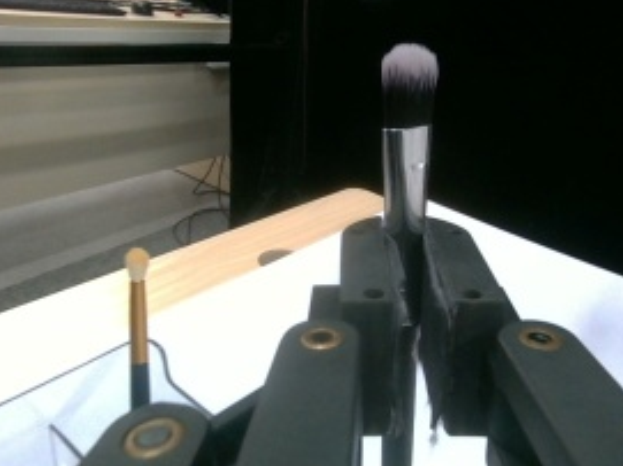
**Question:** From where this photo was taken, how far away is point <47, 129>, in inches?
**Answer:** 55.6 inches

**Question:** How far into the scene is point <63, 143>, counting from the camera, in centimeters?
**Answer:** 146.5 centimeters

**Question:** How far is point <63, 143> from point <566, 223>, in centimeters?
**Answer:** 138.3 centimeters

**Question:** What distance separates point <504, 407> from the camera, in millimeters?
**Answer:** 70 millimeters

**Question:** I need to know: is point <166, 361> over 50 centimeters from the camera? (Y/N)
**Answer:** N

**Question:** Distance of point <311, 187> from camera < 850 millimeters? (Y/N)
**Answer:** N

